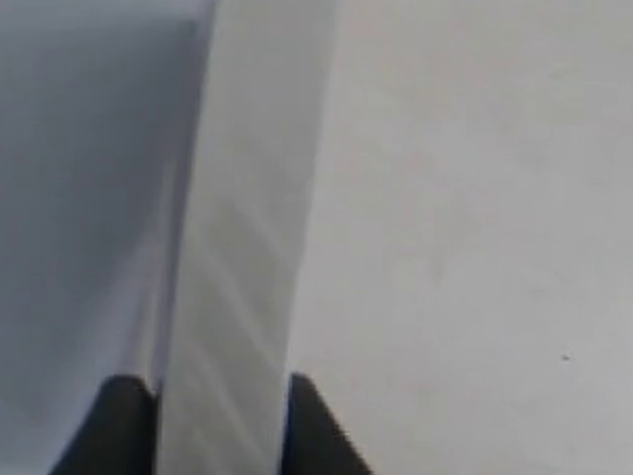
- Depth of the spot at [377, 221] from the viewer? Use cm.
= 33.9
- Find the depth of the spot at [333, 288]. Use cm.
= 33.3
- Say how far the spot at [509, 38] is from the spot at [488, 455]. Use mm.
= 141
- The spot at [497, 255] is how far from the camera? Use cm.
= 36.1
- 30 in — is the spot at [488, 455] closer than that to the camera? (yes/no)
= Yes
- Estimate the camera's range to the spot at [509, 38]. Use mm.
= 358
